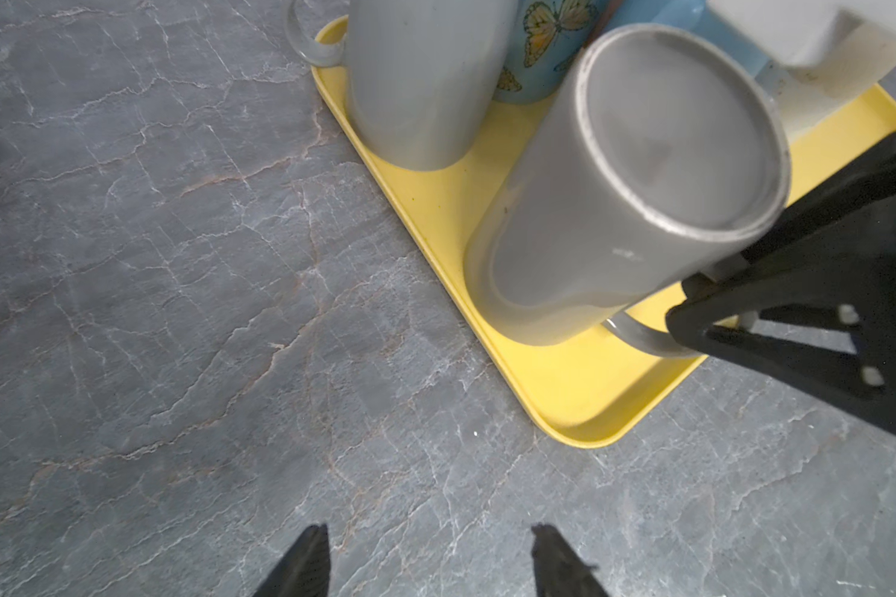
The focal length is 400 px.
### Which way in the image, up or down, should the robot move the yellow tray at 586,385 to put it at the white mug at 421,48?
up

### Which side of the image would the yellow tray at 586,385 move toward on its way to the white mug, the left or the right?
left

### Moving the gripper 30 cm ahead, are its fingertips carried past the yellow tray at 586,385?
yes

